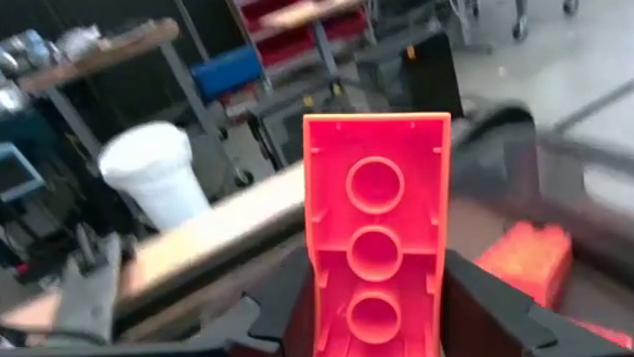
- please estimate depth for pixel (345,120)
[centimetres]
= 10
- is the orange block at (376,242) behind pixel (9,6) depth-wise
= Nope
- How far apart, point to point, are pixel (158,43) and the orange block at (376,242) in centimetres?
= 213
